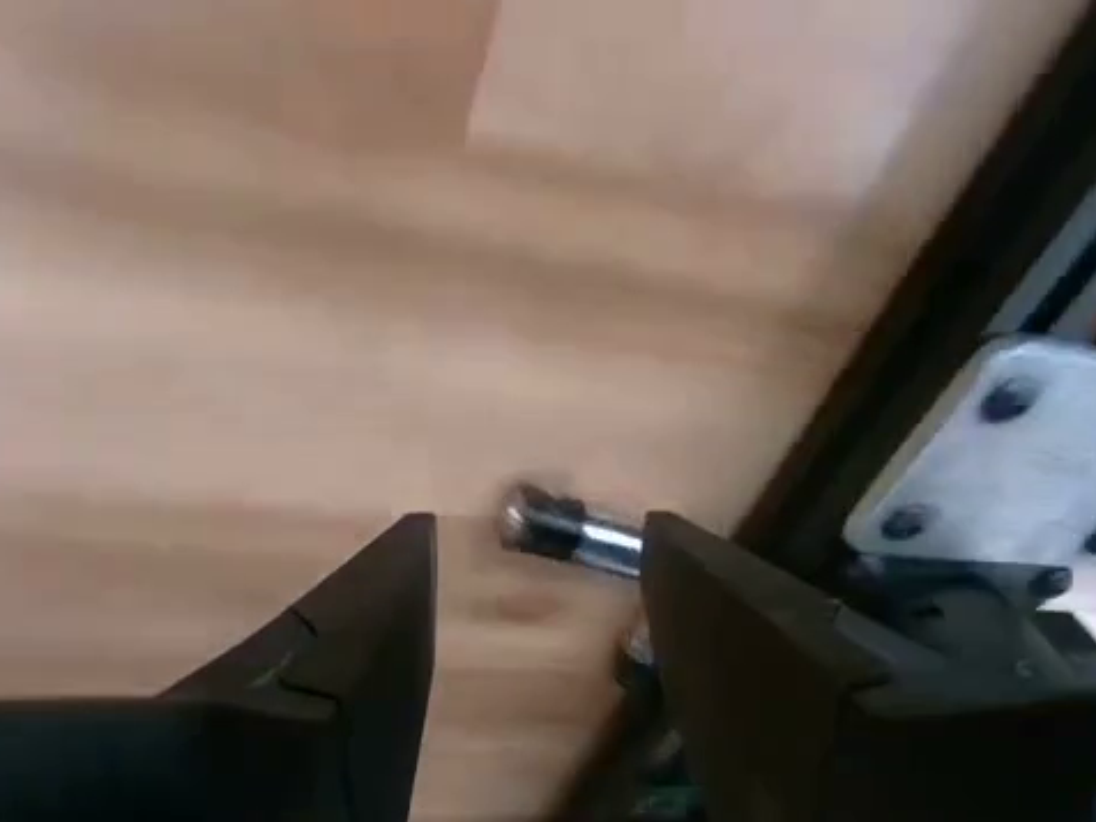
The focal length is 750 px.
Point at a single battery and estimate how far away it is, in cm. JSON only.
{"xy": [569, 530], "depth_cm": 16.1}
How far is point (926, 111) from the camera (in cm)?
12.3
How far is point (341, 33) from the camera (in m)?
0.104
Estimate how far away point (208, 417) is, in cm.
13.9
